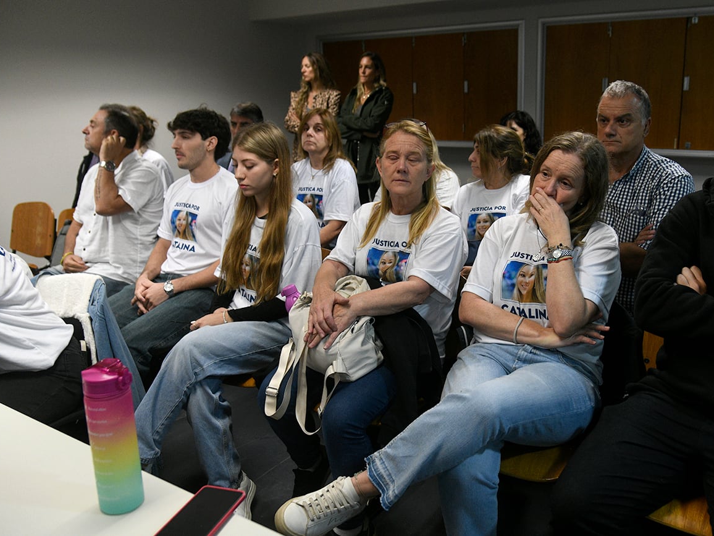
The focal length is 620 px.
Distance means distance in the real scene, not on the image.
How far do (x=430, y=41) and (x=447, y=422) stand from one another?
576cm

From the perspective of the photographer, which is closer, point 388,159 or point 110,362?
point 110,362

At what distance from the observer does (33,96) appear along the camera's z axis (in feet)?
17.5

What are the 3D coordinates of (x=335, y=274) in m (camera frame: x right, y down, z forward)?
(-0.08, 0.02, 2.26)

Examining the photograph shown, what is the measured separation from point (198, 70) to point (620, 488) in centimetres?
628

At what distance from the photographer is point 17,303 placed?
191cm

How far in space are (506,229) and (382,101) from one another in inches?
119

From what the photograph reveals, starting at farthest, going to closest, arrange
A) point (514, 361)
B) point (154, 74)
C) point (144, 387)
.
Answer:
point (154, 74) > point (144, 387) > point (514, 361)

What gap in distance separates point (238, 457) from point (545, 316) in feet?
3.75

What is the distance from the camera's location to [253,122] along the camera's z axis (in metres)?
4.52

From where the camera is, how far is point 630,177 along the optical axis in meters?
2.47

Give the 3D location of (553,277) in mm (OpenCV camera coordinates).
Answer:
(572, 29, 1789)

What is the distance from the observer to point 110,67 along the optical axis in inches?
231

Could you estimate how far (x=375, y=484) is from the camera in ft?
5.40

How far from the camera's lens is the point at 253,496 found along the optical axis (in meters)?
2.17

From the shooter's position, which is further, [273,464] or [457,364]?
[273,464]

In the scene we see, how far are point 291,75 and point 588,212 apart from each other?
21.0 ft

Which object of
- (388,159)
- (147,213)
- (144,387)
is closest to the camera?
(388,159)

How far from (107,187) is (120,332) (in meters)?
1.26

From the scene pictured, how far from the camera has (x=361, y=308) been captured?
2.01m

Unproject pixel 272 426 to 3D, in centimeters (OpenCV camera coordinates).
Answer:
(-29, 54, 210)

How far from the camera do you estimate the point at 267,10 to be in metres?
7.01
